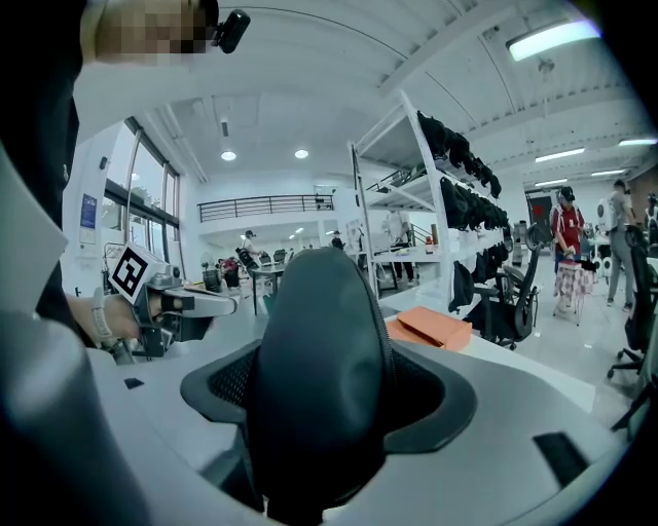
(1) Distance from camera to pixel (293, 161) minus distance to pixel (226, 308): what is it?
Solution: ~5.62 metres
(2) Length of the straight line joining pixel (419, 157) and pixel (226, 308)?
Solution: ~1.72 metres
(3) Find the depth of pixel (354, 154).
Solution: ~1.10 metres
(4) camera to pixel (333, 223) distance pls
Solution: ~6.74 metres
(5) Which object lies further away from the lens, pixel (193, 276) or pixel (419, 157)?
Solution: pixel (193, 276)
(6) How far is pixel (253, 198) from where the picture was taken?
Solution: ~5.55 metres
